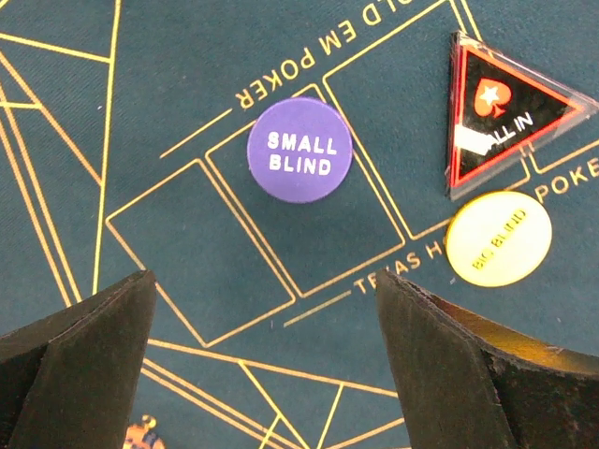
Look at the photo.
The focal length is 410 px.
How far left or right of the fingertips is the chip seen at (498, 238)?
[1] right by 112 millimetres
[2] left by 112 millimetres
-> [1]
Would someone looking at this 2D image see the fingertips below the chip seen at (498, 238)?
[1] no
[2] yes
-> [2]
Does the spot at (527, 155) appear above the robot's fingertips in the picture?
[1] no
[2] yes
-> [2]
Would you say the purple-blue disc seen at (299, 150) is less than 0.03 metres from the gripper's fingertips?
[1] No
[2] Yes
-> [1]
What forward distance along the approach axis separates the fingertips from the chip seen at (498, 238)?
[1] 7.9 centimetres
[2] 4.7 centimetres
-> [2]
